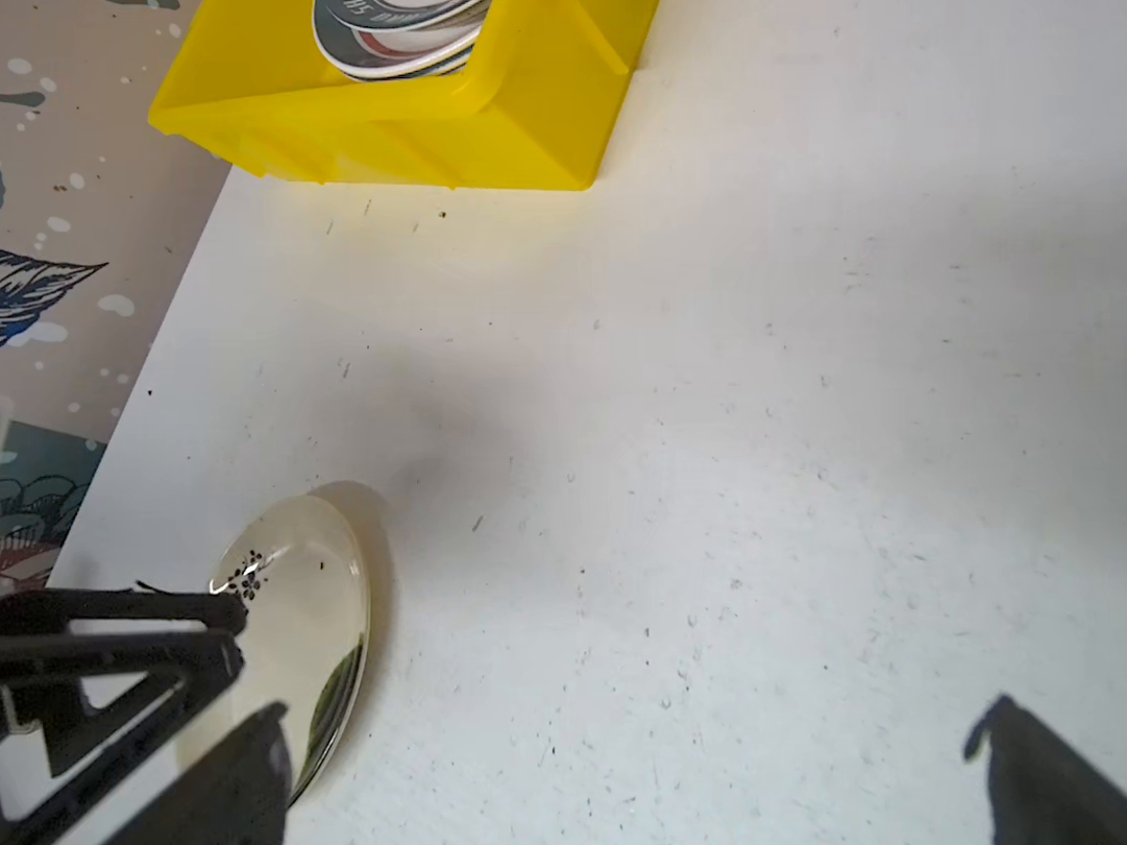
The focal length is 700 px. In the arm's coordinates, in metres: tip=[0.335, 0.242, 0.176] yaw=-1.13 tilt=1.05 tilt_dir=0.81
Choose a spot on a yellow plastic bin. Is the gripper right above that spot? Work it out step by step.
Yellow plastic bin: at (573, 52)
Going straight down, the gripper lands at: (914, 736)
Offset right in the image ≈ -0.098 m
Offset up in the image ≈ 0.278 m
Image right, in the arm's axes = (cos(yaw), sin(yaw)) = (cos(-1.13), sin(-1.13)) = (0.427, -0.904)
Image up, in the arm's axes = (-sin(yaw), cos(yaw)) = (0.904, 0.427)
Move = offset right × image right + offset up × image up = -0.098 × (0.427, -0.904) + 0.278 × (0.904, 0.427) = (0.209, 0.207) m
Goal = tip + move = (0.335, 0.242) + (0.209, 0.207) = (0.544, 0.449) m
Distance to move = √(0.209² + 0.207²) = 0.294 m
Lined up (within 0.02 m)? 0.294 ≥ 0.02, so no
